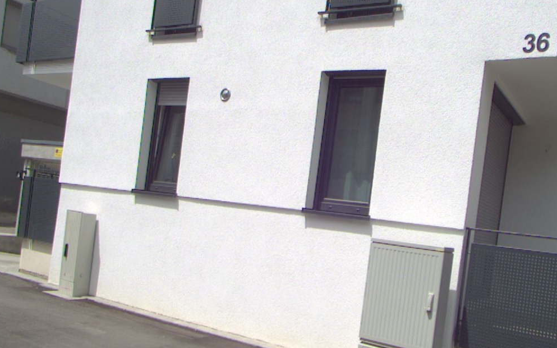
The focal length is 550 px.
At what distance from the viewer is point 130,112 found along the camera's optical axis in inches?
327

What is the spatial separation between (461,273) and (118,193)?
202 inches

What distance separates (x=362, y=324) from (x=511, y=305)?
1.56 metres

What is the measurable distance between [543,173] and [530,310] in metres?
2.97

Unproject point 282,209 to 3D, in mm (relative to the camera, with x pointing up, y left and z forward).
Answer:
(-421, -51, 6650)

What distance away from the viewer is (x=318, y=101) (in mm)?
6550

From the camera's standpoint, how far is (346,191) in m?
6.62

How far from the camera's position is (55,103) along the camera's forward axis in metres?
17.9

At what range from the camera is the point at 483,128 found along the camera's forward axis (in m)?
5.64

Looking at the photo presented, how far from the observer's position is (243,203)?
6.94 m

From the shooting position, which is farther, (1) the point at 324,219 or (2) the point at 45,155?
(2) the point at 45,155

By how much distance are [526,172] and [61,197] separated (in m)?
7.03

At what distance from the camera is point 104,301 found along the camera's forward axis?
8.04 m

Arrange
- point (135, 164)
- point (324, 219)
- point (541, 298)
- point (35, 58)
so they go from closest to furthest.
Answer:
1. point (541, 298)
2. point (324, 219)
3. point (135, 164)
4. point (35, 58)

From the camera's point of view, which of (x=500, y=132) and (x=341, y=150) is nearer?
(x=341, y=150)

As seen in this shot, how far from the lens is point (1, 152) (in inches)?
673

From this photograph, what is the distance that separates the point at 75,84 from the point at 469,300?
22.4ft

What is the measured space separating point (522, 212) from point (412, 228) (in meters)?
2.61

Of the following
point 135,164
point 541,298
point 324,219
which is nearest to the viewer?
point 541,298

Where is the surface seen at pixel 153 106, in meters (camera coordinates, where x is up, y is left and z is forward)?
(0.91, 1.80, 8.27)

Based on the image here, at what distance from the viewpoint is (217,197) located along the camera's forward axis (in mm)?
7186

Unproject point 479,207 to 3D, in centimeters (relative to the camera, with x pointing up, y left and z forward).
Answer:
(-34, -212, 575)

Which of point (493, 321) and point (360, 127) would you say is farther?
point (360, 127)
